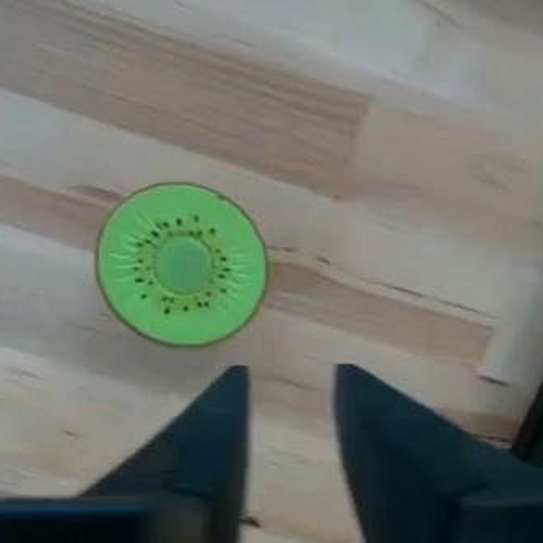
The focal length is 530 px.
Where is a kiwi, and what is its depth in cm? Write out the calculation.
Position in the image: (182, 264)
Edge pixels: (98, 264), (267, 264)
Size in pixels = 267 - 98 = 169 px
Actual size ≈ 4.9 cm
Distance = focal length · actual size / size in pixels = 530 · 4.9 / 169 = 15.4 cm
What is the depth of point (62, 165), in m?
0.178
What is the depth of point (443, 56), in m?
0.175
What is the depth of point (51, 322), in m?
0.191
